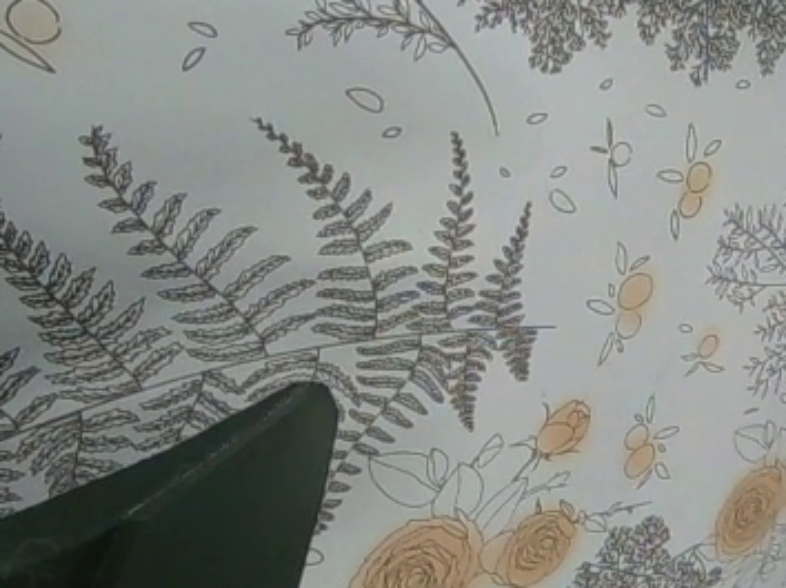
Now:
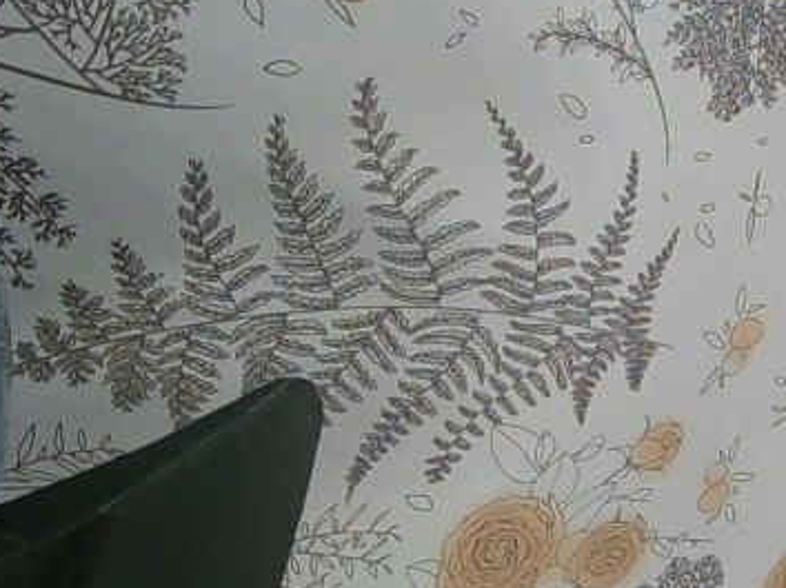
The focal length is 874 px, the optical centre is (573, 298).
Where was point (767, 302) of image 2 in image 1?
[651, 253]
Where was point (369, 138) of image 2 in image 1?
[119, 196]
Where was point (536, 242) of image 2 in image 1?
[363, 259]
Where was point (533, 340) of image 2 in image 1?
[391, 361]
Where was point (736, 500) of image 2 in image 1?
[665, 457]
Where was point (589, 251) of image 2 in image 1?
[430, 252]
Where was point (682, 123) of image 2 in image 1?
[504, 87]
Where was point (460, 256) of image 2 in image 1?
[275, 296]
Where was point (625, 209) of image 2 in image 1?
[460, 197]
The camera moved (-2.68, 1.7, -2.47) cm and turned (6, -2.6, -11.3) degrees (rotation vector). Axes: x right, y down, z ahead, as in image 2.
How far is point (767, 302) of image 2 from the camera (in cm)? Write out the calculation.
In image 1: (651, 253)
Lens distortion: small
With the camera's turn undone = (651, 253) rotated by (-6, 2.6, 11.3) degrees = (689, 364)
Shift in x = 689 - 767 = -78 px
Pixels from centre = 689 - 573 = 116 px
Depth = (focal length * move right - pixels from centre * move ahead) / shift = (874 * (-2.68) - 116 * (-2.47)) / (-78) = (-2342.32 - (-286.52)) / (-78) = -2055.8 / (-78) = 26.4 cm
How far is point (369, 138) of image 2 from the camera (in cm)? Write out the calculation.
In image 1: (119, 196)
Lens distortion: small
With the camera's turn undone = (119, 196) rotated by (-6, 2.6, 11.3) degrees = (192, 208)
Shift in x = 192 - 369 = -177 px
Pixels from centre = 192 - 573 = -381 px
Depth = (focal length * move right - pixels from centre * move ahead) / shift = (874 * (-2.68) - (-381) * (-2.47)) / (-177) = (-2342.32 - 941.07) / (-177) = -3283.39 / (-177) = 18.6 cm
